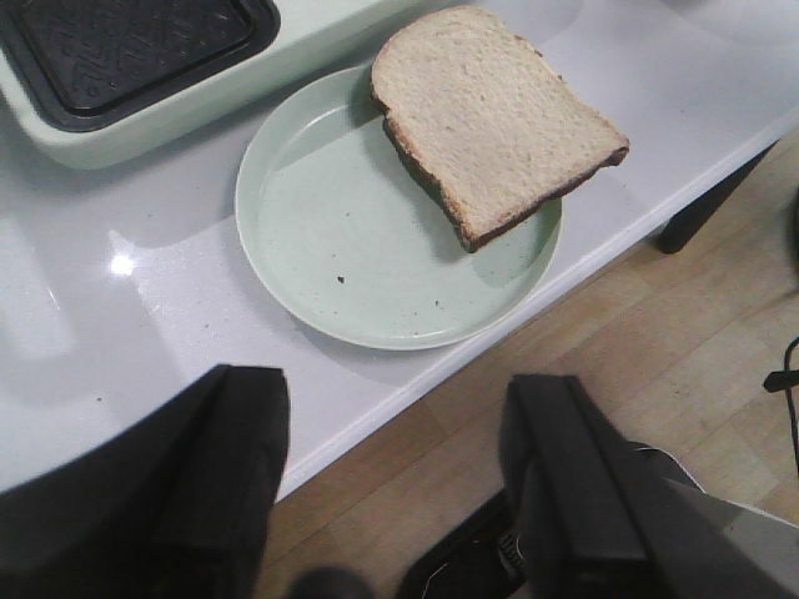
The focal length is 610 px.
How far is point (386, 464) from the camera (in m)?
1.02
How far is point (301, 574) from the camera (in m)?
0.96
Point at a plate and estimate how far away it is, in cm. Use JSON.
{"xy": [347, 242], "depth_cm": 35.3}
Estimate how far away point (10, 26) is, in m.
0.34
